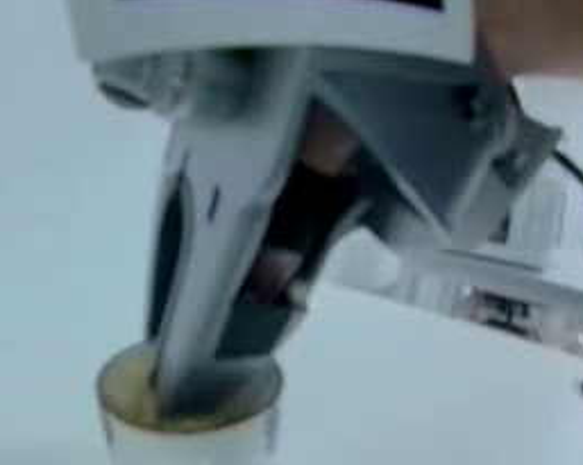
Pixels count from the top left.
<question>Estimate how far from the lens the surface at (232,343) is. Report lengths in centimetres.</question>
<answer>10.4 centimetres</answer>
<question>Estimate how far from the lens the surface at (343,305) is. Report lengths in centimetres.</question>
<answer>50.8 centimetres</answer>
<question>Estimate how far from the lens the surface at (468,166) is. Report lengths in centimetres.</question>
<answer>9.1 centimetres</answer>
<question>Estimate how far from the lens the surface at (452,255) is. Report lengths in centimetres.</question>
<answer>104.7 centimetres</answer>
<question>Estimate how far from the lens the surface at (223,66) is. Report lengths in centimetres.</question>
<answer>9.1 centimetres</answer>
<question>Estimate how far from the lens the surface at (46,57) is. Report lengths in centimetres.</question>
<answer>32.1 centimetres</answer>
